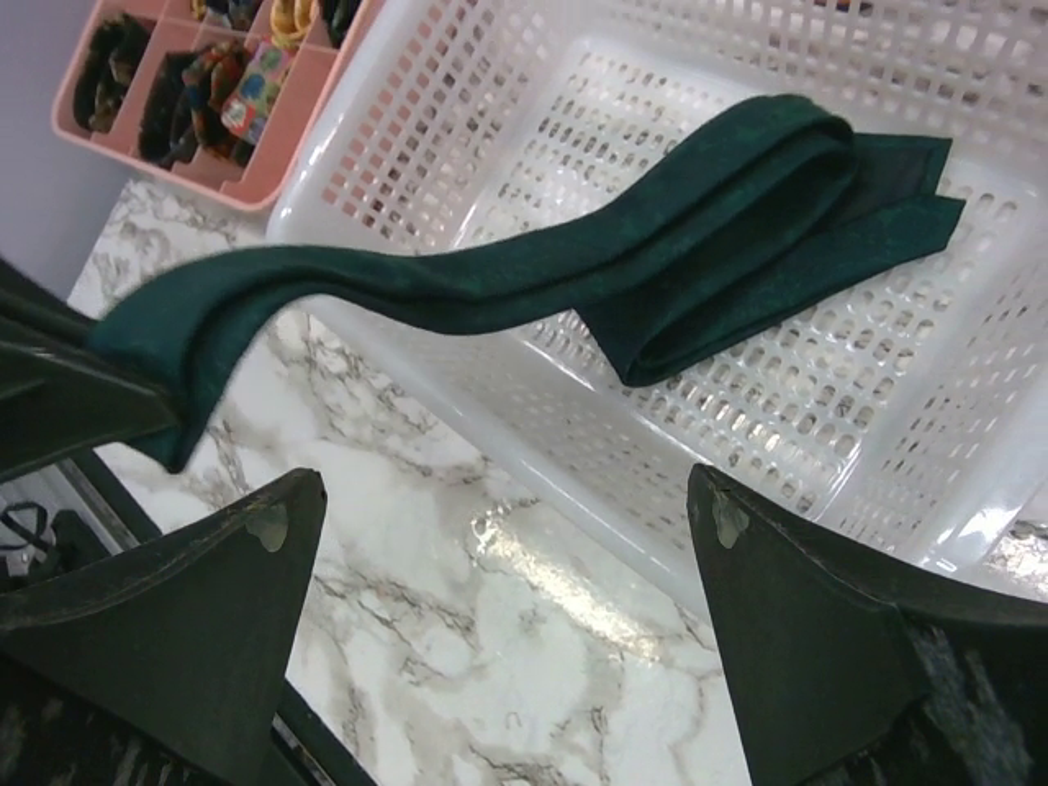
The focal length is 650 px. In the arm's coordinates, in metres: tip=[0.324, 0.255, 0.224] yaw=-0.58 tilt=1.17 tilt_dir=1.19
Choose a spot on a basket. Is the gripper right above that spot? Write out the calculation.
Basket: at (886, 413)
Spot straight below the gripper: (637, 511)
Gap right in the picture: about 0.096 m
Gap up in the picture: about 0.045 m
Picture right, in the arm's axes = (cos(yaw), sin(yaw)) = (cos(-0.58), sin(-0.58)) = (0.836, -0.548)
Picture up, in the arm's axes = (-sin(yaw), cos(yaw)) = (0.548, 0.836)
Move = gap right * picture right + gap up * picture up = 0.096 * (0.836, -0.548) + 0.045 * (0.548, 0.836) = (0.105, -0.015) m
Goal = tip + move = (0.324, 0.255) + (0.105, -0.015) = (0.429, 0.240) m
Length of the move = sqrt(0.105^2 + (-0.015)^2) = 0.106 m
Lined up (within 0.02 m)? 0.106 >= 0.02, so no
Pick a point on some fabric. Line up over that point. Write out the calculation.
Fabric: at (776, 208)
Spot straight below the gripper: (637, 511)
Gap right in the picture: about 0.061 m
Gap up in the picture: about 0.145 m
Picture right, in the arm's axes = (cos(yaw), sin(yaw)) = (cos(-0.58), sin(-0.58)) = (0.836, -0.548)
Picture up, in the arm's axes = (-sin(yaw), cos(yaw)) = (0.548, 0.836)
Move = gap right * picture right + gap up * picture up = 0.061 * (0.836, -0.548) + 0.145 * (0.548, 0.836) = (0.130, 0.088) m
Goal = tip + move = (0.324, 0.255) + (0.130, 0.088) = (0.454, 0.343) m
Length of the move = sqrt(0.130^2 + 0.088^2) = 0.157 m
Lined up before moving (within 0.02 m)? 0.157 >= 0.02, so no
